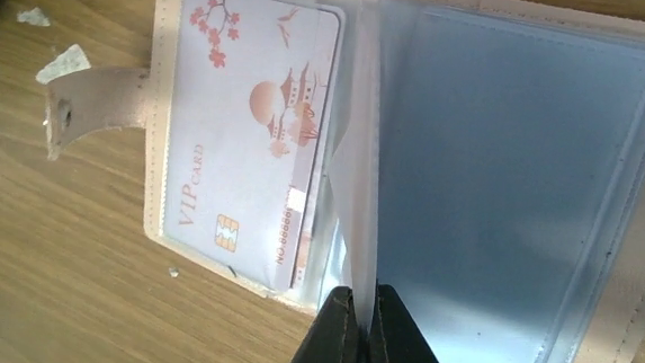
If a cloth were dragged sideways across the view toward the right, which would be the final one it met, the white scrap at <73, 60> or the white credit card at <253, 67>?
the white credit card

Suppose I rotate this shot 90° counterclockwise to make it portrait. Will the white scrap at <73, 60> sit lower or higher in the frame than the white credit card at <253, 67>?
lower

